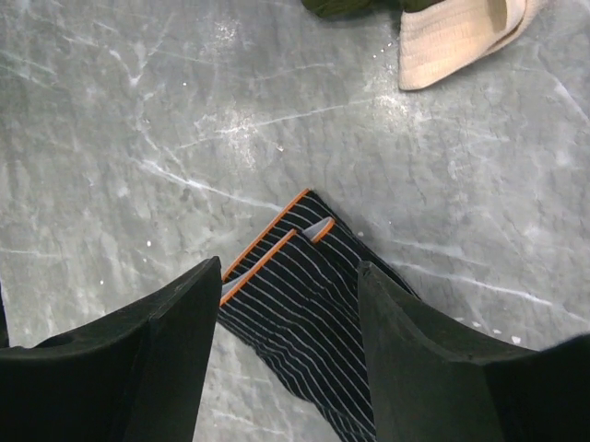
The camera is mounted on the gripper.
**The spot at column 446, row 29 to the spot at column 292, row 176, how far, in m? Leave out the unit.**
0.099

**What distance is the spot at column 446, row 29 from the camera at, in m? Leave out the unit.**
0.168

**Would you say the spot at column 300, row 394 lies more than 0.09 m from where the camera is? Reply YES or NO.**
YES.

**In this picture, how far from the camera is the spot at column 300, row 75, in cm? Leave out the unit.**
20.5

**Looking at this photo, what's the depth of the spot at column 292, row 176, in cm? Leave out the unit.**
21.5

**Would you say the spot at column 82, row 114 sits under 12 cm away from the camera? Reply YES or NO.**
NO.

